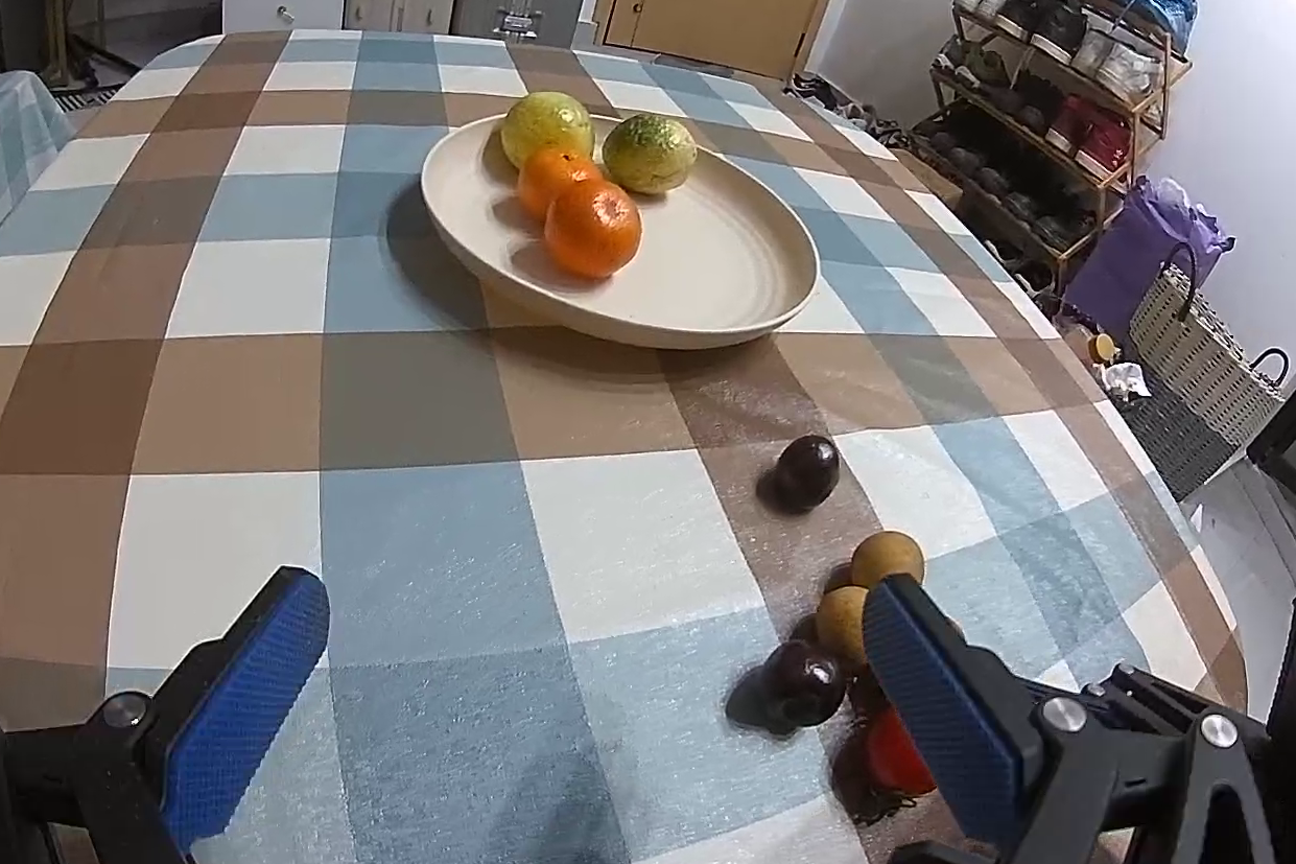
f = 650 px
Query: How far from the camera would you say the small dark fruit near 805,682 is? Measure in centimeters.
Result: 15.6cm
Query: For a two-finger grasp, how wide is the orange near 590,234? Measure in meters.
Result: 0.041m
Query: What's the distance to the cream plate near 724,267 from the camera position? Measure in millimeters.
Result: 324mm
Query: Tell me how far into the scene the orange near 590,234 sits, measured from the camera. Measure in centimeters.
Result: 26.4cm
